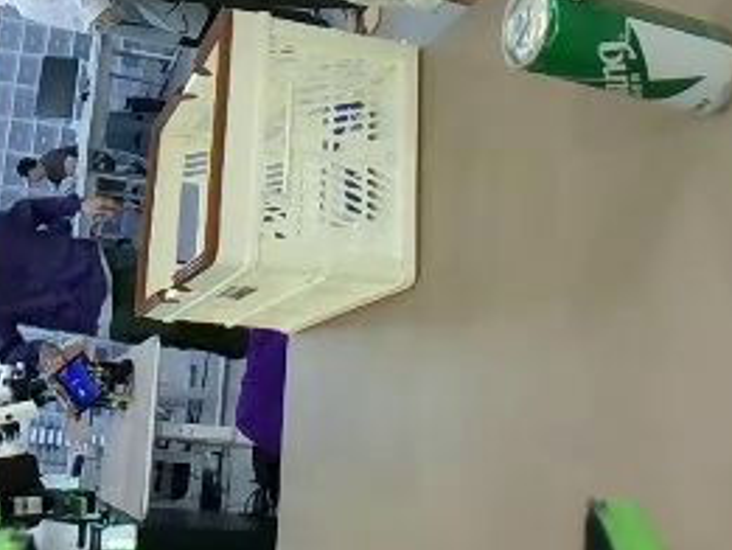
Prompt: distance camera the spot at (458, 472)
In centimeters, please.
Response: 83.9 cm

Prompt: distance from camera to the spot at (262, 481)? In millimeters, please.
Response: 3941 mm

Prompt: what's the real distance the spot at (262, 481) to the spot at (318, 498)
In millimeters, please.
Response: 2884 mm

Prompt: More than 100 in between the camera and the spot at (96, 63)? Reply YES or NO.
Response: YES

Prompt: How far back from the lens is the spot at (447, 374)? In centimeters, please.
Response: 88.6 cm

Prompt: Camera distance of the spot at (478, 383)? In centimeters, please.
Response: 82.9 cm

